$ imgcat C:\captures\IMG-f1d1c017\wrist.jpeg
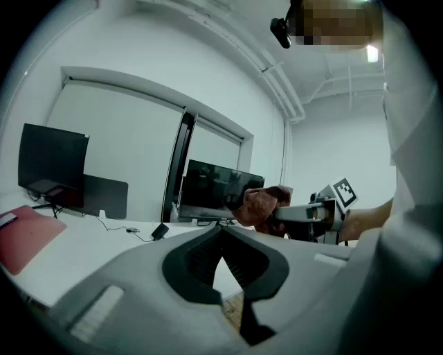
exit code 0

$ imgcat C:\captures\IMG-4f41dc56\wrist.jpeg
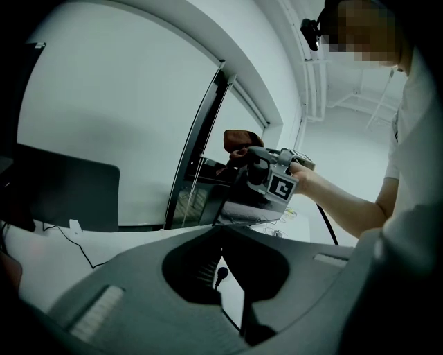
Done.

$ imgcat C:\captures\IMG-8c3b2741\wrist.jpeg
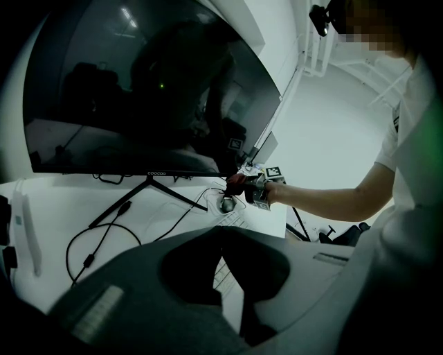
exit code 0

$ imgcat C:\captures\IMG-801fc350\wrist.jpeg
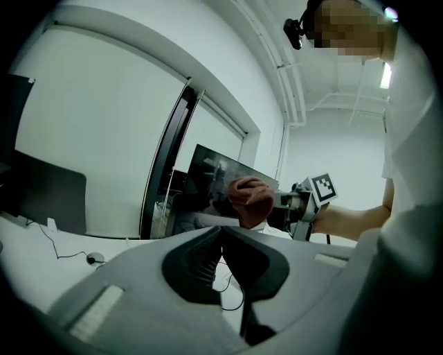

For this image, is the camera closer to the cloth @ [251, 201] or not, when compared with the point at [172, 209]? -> yes
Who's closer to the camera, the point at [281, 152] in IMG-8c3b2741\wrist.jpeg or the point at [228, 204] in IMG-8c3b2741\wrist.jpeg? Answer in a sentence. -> That would be the point at [228, 204] in IMG-8c3b2741\wrist.jpeg.
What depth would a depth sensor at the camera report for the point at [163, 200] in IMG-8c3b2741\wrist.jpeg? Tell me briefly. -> 11.8 in.
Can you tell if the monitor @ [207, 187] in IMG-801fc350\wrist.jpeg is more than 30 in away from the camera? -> no
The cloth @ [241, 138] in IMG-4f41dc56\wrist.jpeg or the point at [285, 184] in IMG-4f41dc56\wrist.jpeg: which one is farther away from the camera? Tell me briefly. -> The cloth @ [241, 138] in IMG-4f41dc56\wrist.jpeg, I'd say.
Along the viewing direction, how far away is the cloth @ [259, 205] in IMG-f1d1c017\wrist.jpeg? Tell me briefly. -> Around 7.3 in.
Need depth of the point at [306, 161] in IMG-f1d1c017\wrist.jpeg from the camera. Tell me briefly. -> About 70.5 in.
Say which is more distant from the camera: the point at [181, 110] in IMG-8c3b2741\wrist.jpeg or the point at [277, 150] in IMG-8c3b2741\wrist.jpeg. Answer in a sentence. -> It's the point at [277, 150] in IMG-8c3b2741\wrist.jpeg.
